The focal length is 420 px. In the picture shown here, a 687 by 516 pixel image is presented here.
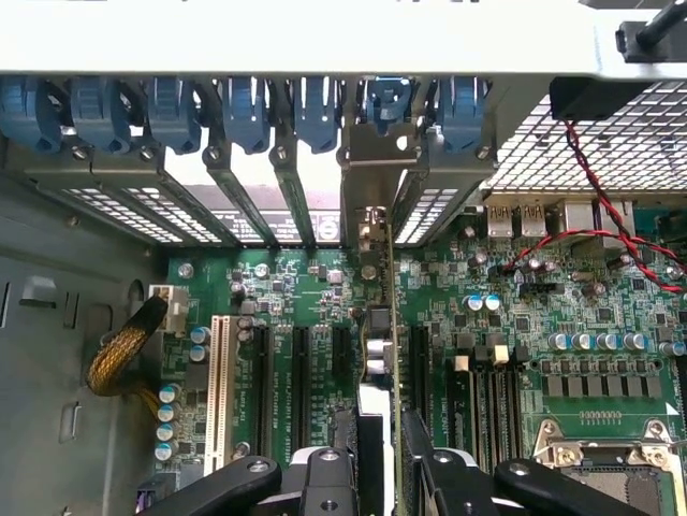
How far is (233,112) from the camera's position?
4.53 inches

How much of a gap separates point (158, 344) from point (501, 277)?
0.617 ft

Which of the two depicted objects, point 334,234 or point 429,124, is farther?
point 334,234

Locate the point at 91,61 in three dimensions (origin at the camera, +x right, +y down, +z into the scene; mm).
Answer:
(-52, -42, 87)

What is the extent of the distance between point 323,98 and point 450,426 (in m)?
0.175

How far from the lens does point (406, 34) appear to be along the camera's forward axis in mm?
88

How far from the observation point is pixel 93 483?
17.7 centimetres

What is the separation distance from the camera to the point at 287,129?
127mm

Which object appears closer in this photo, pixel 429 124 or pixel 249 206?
pixel 429 124

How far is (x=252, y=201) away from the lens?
0.161 metres

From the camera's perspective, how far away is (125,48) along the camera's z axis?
87mm

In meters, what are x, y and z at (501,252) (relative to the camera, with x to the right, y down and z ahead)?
(0.088, -0.006, 0.232)

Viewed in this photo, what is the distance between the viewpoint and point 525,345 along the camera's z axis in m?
0.224

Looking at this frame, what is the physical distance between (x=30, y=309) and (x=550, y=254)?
9.40 inches

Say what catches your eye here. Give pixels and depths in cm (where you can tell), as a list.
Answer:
- green motherboard [515, 324]: 22.7 cm
- gpu [378, 355]

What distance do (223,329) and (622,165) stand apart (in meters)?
0.196

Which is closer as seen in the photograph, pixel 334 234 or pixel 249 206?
pixel 249 206

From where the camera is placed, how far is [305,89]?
0.116 metres
